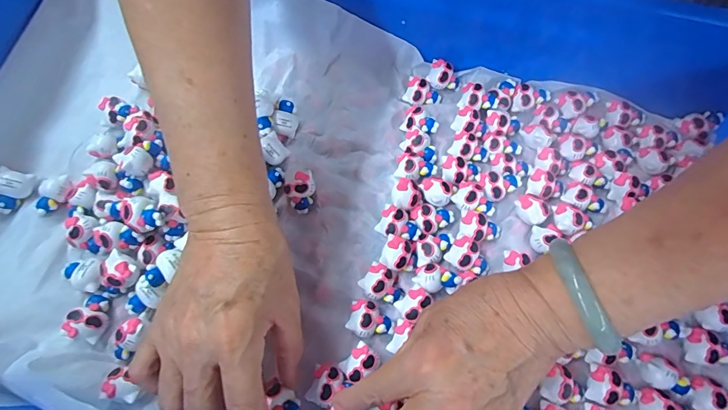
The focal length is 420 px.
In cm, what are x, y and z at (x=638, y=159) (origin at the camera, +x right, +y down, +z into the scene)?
(25.0, -4.1, 38.1)

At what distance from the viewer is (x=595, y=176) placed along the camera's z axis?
1.179ft

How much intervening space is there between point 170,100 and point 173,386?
16.1 cm

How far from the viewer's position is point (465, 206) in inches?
13.45

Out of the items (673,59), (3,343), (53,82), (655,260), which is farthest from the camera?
(673,59)

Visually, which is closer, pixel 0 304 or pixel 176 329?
pixel 176 329

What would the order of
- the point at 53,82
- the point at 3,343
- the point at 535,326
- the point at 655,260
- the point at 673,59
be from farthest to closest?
1. the point at 673,59
2. the point at 53,82
3. the point at 3,343
4. the point at 535,326
5. the point at 655,260

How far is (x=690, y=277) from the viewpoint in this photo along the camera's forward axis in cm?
19.7

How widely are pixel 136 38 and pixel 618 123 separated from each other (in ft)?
1.31

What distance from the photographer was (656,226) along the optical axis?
208 millimetres

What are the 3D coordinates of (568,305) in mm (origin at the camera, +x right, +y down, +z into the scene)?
(109, 53, 222)

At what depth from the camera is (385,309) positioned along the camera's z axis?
323 millimetres

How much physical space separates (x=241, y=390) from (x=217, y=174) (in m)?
0.12

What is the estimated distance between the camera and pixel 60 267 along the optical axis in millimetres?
314

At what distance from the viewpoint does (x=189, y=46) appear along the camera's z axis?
9.24 inches

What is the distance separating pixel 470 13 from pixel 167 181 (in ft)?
1.12

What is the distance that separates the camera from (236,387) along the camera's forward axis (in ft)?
0.73

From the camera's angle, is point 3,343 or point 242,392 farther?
point 3,343

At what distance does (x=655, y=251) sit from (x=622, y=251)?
0.046 ft

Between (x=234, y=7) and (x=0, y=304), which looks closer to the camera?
(x=234, y=7)

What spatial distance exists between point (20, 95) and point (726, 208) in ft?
1.60

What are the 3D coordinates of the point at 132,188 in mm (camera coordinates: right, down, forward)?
(-181, -12, 326)

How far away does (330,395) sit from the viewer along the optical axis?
0.28 m
